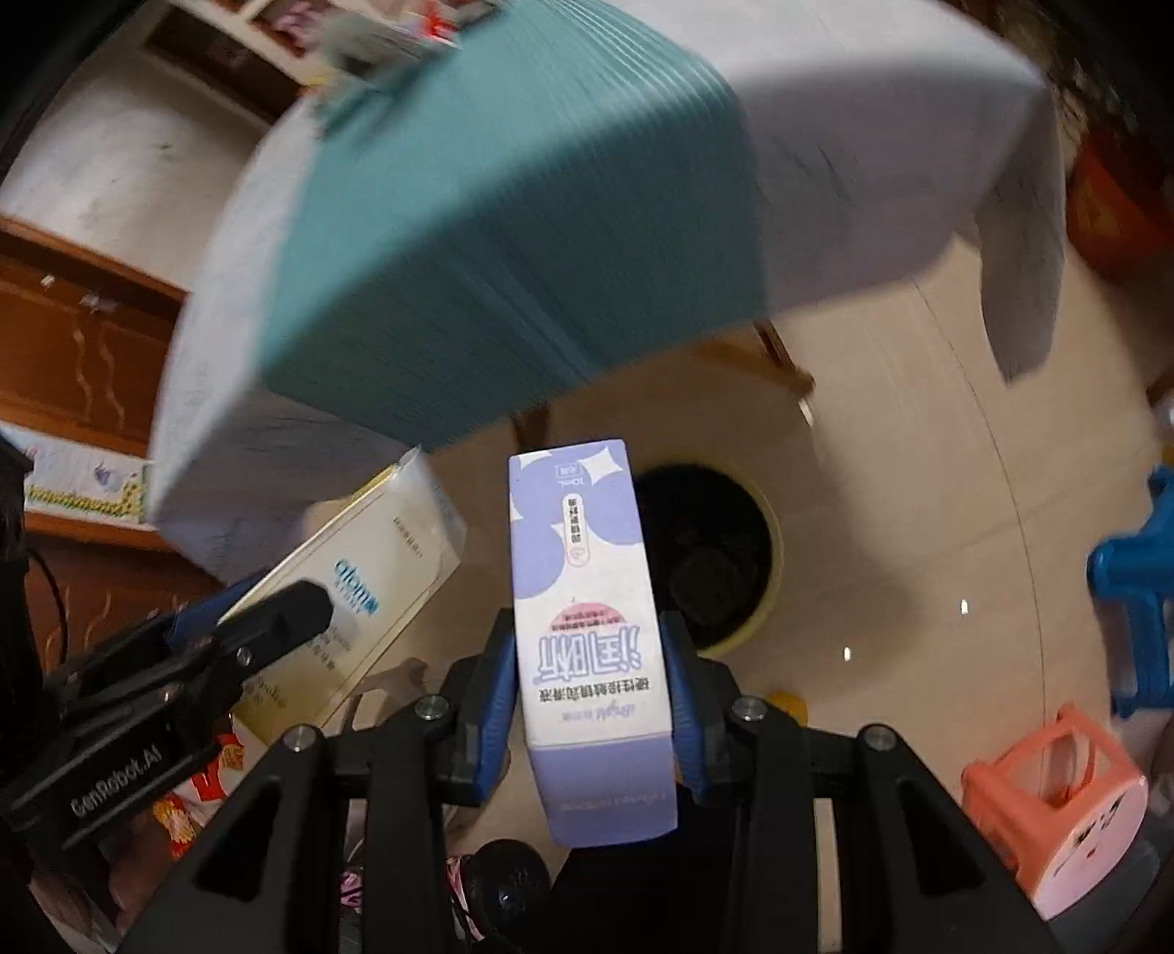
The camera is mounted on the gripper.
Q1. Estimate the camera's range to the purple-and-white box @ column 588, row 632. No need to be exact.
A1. About 4 in.

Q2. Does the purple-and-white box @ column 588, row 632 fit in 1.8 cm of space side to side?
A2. nope

